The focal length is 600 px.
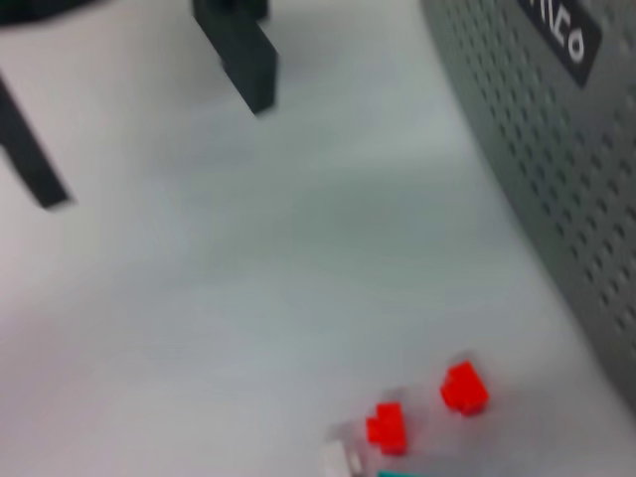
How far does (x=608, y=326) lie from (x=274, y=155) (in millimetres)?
174

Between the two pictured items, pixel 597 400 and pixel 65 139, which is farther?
pixel 65 139

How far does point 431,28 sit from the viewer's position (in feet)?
1.039

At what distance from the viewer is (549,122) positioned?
0.218m

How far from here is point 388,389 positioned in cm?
25.0

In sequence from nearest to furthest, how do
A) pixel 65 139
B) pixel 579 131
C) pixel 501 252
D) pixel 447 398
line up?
1. pixel 579 131
2. pixel 447 398
3. pixel 501 252
4. pixel 65 139

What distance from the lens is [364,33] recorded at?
0.349 meters

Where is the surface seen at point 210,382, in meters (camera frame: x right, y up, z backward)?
(-0.048, -0.060, -0.257)

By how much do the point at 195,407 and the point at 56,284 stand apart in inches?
3.64

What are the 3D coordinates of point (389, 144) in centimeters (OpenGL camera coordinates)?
(3.3, 5.0, -31.0)

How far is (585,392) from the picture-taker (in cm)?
24.5

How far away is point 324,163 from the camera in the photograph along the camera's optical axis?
1.007 feet

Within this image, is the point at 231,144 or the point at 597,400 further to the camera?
the point at 231,144

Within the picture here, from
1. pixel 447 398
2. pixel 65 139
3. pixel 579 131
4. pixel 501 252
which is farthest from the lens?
pixel 65 139

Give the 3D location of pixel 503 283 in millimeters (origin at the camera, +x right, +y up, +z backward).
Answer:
(80, -19, -269)

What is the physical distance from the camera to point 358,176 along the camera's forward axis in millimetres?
302

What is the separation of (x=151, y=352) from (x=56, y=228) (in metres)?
0.086

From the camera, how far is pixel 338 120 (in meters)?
0.320

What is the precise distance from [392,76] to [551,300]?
0.149 m

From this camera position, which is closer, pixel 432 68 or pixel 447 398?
pixel 447 398

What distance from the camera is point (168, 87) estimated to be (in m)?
0.338

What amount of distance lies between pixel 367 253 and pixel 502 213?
67mm
